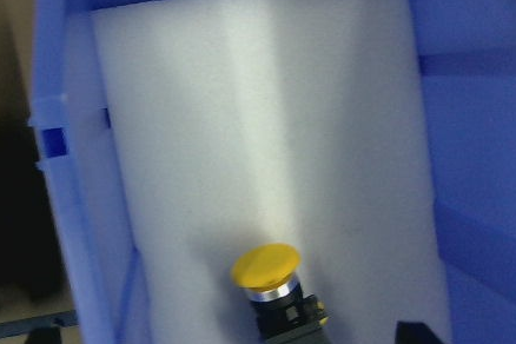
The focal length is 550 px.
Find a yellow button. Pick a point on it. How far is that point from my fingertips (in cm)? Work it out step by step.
Where the fingertips would meet: at (225, 337), depth: about 16.0 cm
Yellow button: at (265, 266), depth: about 28.8 cm
Ahead = object depth - fingertip depth = 28.8 - 16.0 = 12.8 cm
Right of the fingertips: about 3.1 cm
Down from the fingertips: about 0.9 cm
Total distance = sqrt(ahead^2 + right^2 + down^2) = sqrt(12.8^2 + 3.1^2 + 0.9^2) = 13.2 cm
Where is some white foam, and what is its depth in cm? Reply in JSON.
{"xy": [268, 111], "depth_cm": 30.4}
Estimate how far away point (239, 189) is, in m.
0.309
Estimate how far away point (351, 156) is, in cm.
30.8
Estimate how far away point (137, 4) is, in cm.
29.6
